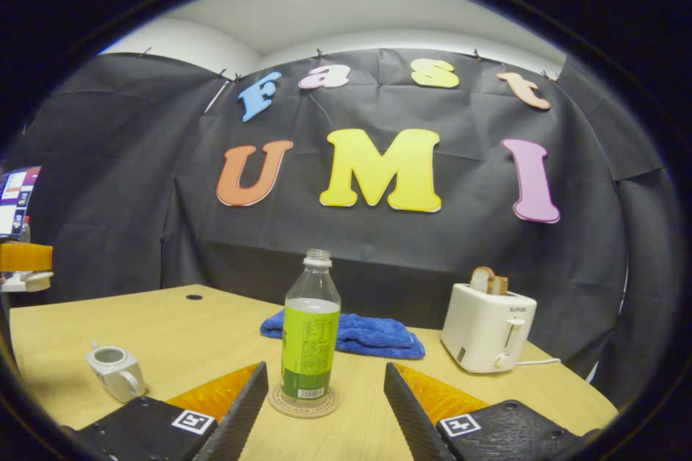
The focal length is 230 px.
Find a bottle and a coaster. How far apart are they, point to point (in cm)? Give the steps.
Bottle: pixel (314, 302), depth ≈ 22.2 cm
Coaster: pixel (314, 408), depth ≈ 23.2 cm
Offset across the image ≈ 15.5 cm
Depth offset = 23.2 - 22.2 = 1.0 cm
Total distance = √(offset across the image² + depth offset²) = √(15.5² + 1.0²) = 15.5 cm
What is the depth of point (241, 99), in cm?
89.0
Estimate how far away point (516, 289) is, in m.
0.49
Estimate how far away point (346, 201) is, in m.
0.65
